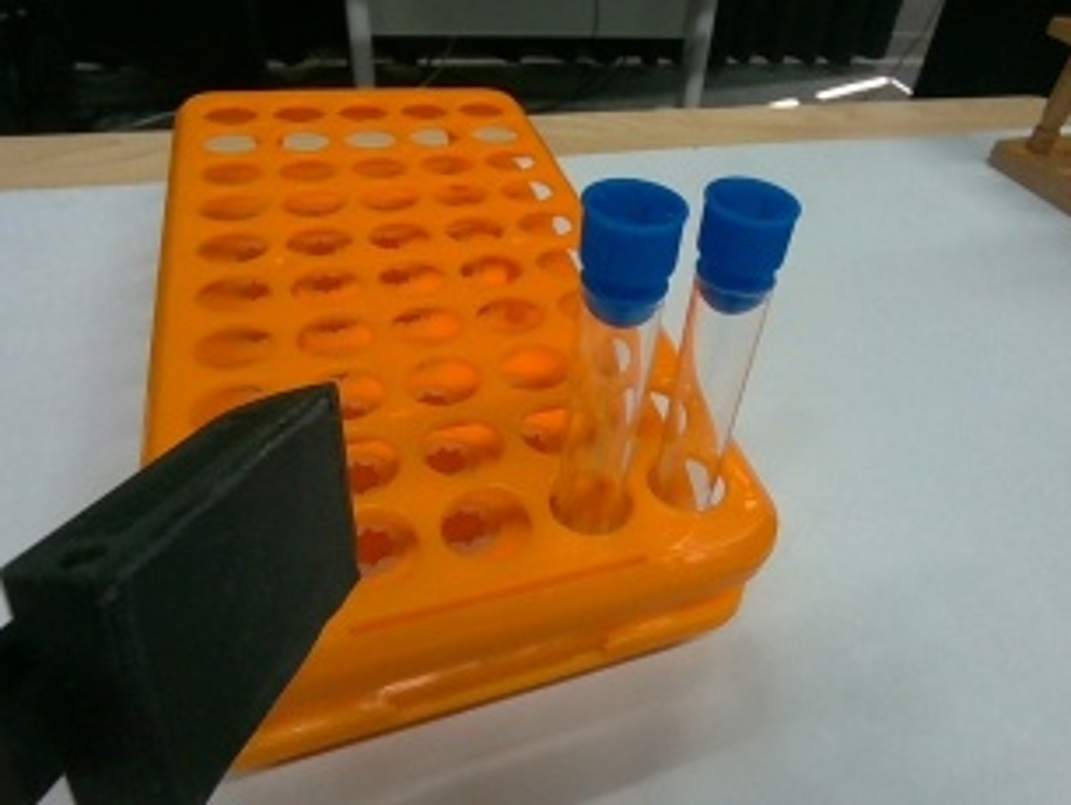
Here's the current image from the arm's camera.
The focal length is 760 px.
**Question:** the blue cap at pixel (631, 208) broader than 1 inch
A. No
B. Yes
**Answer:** A

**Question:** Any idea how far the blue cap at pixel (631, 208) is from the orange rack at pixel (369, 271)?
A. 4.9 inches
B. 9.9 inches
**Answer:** A

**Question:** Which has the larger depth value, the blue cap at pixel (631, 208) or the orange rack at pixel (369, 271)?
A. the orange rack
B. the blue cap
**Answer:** A

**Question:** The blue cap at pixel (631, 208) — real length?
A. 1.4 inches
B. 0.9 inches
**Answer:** B

